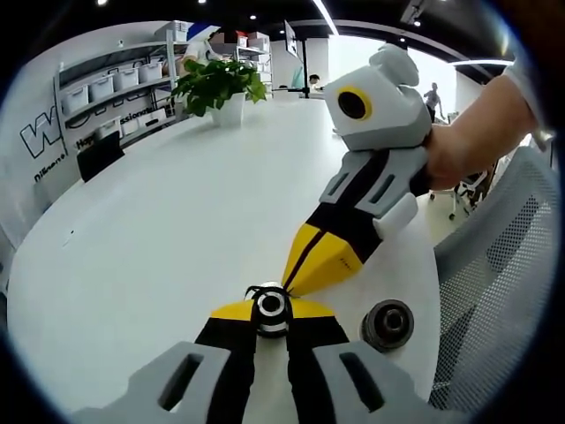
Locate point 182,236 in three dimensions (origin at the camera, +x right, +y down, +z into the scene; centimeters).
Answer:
(-11.9, 2.5, 20.3)

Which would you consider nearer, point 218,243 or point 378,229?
point 378,229

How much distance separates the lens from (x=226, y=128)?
61.0 centimetres

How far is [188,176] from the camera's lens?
1.072ft

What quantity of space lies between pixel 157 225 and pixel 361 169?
0.837 ft

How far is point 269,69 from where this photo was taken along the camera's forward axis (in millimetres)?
3428

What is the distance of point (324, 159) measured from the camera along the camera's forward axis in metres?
0.35

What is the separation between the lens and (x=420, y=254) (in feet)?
0.54

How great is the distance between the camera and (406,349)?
0.10m

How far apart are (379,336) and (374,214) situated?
8.7 centimetres

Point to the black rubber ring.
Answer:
(265, 288)

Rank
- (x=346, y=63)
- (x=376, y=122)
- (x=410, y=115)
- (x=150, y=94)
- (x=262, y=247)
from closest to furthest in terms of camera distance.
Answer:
(x=410, y=115), (x=376, y=122), (x=262, y=247), (x=150, y=94), (x=346, y=63)

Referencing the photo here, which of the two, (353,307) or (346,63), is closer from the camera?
(353,307)

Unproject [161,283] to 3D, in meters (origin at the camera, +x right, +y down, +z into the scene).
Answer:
(-0.120, 0.069, 0.152)

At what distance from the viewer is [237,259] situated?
0.18m

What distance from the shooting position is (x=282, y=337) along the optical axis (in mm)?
118

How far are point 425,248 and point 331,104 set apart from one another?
0.19 metres

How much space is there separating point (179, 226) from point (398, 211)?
0.23m
